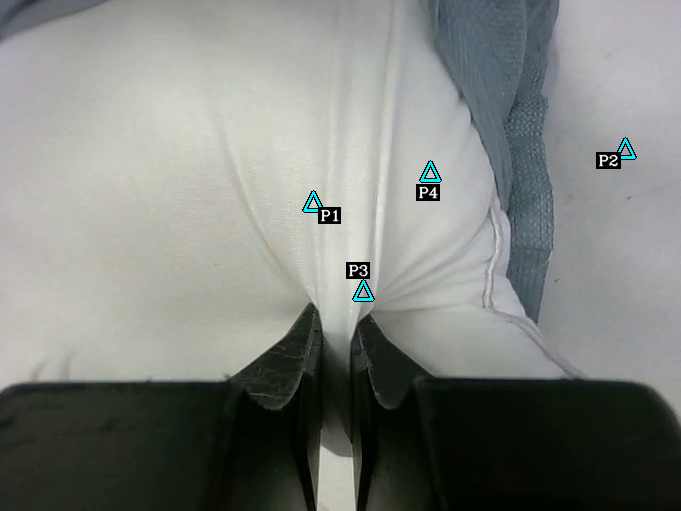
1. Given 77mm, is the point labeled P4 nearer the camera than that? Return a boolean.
false
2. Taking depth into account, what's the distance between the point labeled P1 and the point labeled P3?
50mm
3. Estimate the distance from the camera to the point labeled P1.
176mm
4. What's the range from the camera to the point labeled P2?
269mm
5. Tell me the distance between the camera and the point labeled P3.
145mm
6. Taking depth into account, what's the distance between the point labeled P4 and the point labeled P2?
182mm
